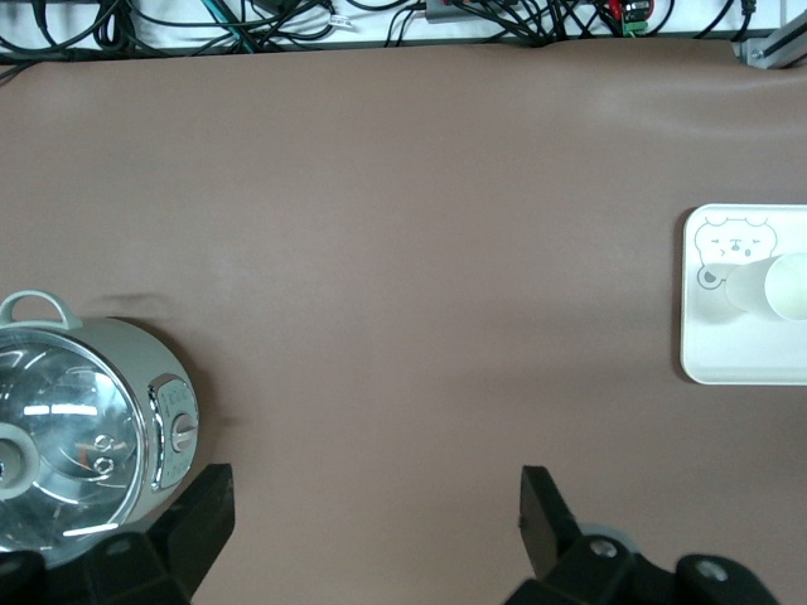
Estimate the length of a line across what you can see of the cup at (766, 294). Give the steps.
Physical size: about 6.2 cm
Edges: (766, 259), (766, 315)
Size in the image = 315 - 259 = 56 px
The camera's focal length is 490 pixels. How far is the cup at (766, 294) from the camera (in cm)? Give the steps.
Distance = focal length * physical size / size in the image = 490 * 6.2 / 56 = 54.2 cm
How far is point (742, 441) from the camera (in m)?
0.61
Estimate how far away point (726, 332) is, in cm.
60.1
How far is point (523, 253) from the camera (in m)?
0.60
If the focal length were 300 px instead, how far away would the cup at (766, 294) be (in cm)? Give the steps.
Distance = focal length * physical size / size in the image = 300 * 6.2 / 56 = 33.2 cm
